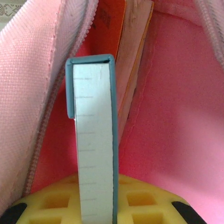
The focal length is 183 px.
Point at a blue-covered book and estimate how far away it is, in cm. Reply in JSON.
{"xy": [93, 116], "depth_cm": 5.6}
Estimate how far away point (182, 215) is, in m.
0.055
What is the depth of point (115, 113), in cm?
5.7
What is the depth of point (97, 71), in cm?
5.5
